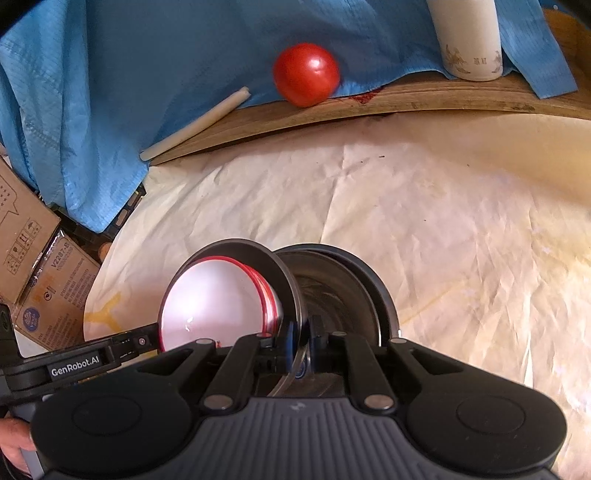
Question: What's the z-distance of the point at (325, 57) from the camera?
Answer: That's 21.7 centimetres.

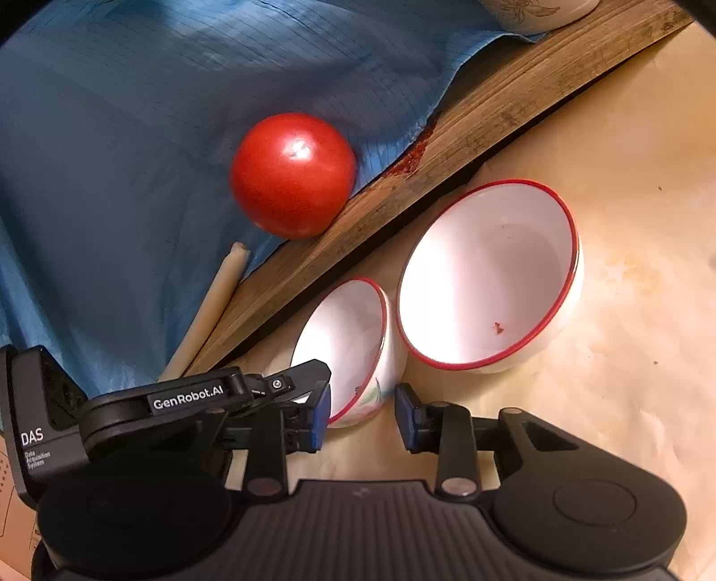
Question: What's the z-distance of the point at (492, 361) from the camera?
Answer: That's 10.1 centimetres.

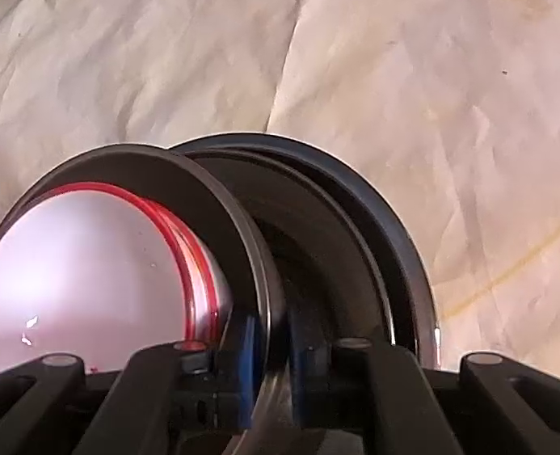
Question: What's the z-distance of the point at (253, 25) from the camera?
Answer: That's 27.3 centimetres.

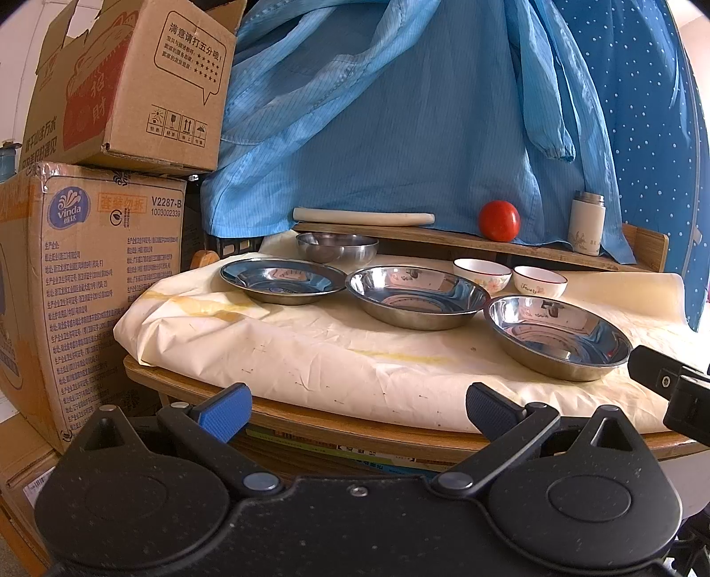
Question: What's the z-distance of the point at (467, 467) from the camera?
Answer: That's 6.4 centimetres.

